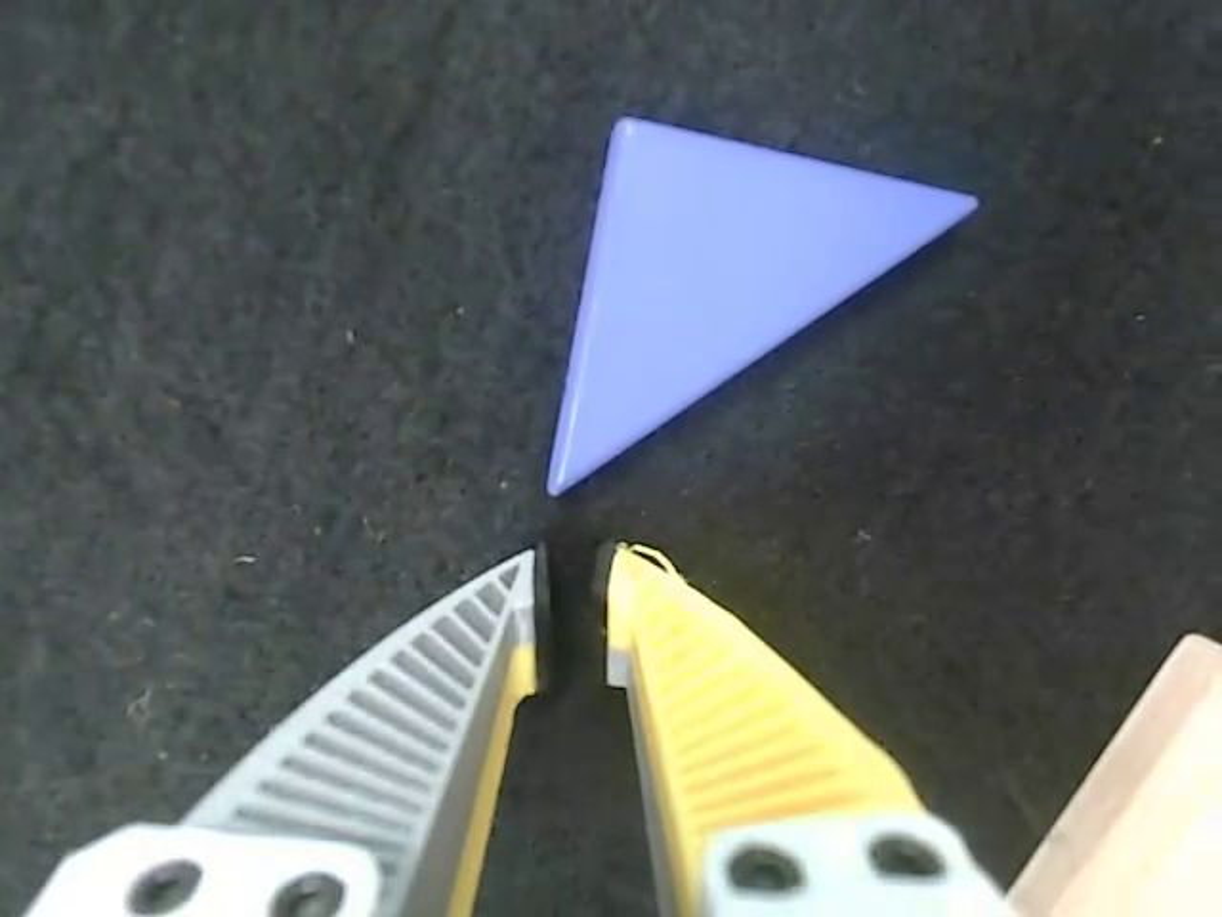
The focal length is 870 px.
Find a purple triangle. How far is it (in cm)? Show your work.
Pixel: (718, 287)
Edges: (614, 128), (767, 352)
Apparent span = sqrt((767 - 614)**2 + (352 - 128)**2) = 271 px
Real span ~ 3.5 cm
Distance from the camera = focal length * real span / apparent span = 870 * 3.5 / 271 = 11.2 cm
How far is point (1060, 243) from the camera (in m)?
0.121
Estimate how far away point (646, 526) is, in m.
0.124
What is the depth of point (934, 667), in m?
0.131
